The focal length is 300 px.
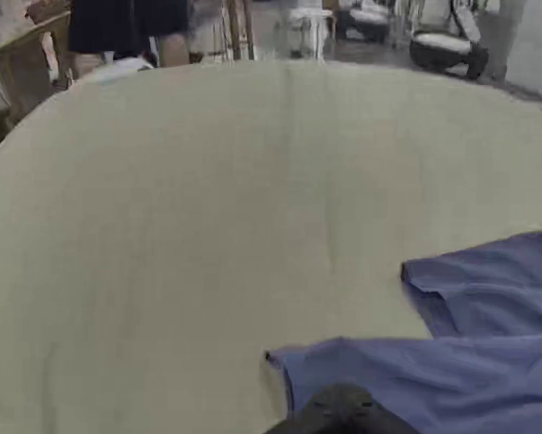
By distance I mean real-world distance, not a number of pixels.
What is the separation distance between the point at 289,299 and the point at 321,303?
2.8 centimetres

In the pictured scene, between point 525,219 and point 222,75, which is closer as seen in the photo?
point 525,219

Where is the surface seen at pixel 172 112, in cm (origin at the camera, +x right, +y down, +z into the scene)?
(-19.2, -19.8, 55.0)

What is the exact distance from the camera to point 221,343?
0.23m

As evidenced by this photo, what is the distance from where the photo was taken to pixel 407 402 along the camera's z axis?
15.5cm

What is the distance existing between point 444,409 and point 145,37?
7.999 feet

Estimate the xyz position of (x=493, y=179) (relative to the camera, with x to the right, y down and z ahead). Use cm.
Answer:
(32.0, -6.6, 36.5)

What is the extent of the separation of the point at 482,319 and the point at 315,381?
159mm

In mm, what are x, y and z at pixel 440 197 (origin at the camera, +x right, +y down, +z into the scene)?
(206, -29, 337)

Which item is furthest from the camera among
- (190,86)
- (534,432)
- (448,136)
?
(190,86)

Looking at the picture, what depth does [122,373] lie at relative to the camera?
213 millimetres

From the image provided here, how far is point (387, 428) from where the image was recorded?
0.07 m

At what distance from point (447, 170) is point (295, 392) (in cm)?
35.7

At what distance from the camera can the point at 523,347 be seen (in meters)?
0.18

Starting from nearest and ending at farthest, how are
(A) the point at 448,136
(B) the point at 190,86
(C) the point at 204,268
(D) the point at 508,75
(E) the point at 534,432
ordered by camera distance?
(E) the point at 534,432, (C) the point at 204,268, (A) the point at 448,136, (B) the point at 190,86, (D) the point at 508,75

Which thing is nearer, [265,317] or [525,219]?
[265,317]

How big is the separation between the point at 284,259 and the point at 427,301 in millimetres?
138

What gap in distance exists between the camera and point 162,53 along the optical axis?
6.351ft

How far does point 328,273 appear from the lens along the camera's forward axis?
0.880 feet

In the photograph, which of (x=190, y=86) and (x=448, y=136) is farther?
(x=190, y=86)

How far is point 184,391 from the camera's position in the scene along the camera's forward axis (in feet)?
0.66

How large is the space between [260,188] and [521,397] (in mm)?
332

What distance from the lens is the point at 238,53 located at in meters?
1.49
